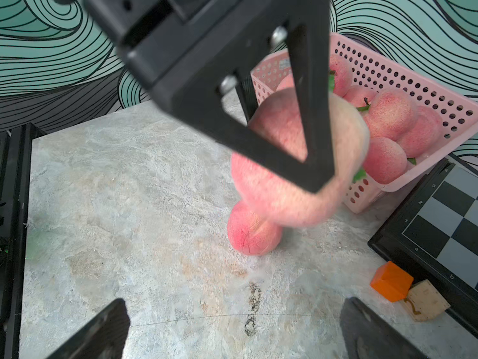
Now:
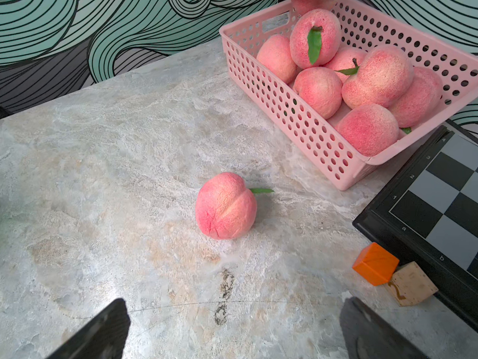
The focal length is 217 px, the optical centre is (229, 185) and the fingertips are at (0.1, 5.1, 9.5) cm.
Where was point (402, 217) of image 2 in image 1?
[414, 239]
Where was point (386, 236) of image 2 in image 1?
[400, 256]
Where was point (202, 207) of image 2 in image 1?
[237, 225]
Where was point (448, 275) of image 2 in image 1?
[458, 292]
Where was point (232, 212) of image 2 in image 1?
[264, 230]
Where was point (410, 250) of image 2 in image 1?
[423, 269]
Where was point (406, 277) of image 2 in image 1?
[421, 293]
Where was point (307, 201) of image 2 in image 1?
[325, 222]
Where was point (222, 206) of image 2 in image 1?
[255, 224]
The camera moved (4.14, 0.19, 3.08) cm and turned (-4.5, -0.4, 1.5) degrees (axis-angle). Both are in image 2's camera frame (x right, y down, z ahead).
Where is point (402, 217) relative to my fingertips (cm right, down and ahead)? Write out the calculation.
Match in image 1: (414, 239)
Lens distortion: small
With the camera's turn undone = (414, 239) rotated by (4.5, 0.4, -1.5) degrees = (415, 217)
Disparity in x = 415 - 402 = 13 px
Pixels from centre = 415 - 229 = 186 px
Depth = (focal length * move right - pixels from centre * move ahead) / disparity = (217 * 4.14 - 186 * 3.08) / 13 = (898.38 - 572.88) / 13 = 325.5 / 13 = 25.0 cm
Right of the camera ~ 19.8 cm
Down from the camera ~ 3.4 cm
Offset = (right, down, depth) - fingertips = (19.8, 3.4, 25.0) - (0.1, 5.1, 9.5) = (19.7, -1.7, 15.5) cm
If I closed now, would that point be between the fingertips? no
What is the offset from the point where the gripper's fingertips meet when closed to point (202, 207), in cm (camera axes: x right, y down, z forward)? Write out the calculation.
Match in image 1: (237, 225)
Lens distortion: small
With the camera's turn undone = (237, 225) rotated by (4.5, 0.4, -1.5) degrees = (239, 207)
Disparity in x = 239 - 202 = 37 px
Pixels from centre = 239 - 229 = 10 px
Depth = (focal length * move right - pixels from centre * move ahead) / disparity = (217 * 4.14 - 10 * 3.08) / 37 = (898.38 - 30.8) / 37 = 867.58 / 37 = 23.4 cm
Right of the camera ~ -2.9 cm
Down from the camera ~ 2.2 cm
Offset = (right, down, depth) - fingertips = (-2.9, 2.2, 23.4) - (0.1, 5.1, 9.5) = (-3.0, -2.9, 13.9) cm
If I closed now, would that point be between the fingertips? no
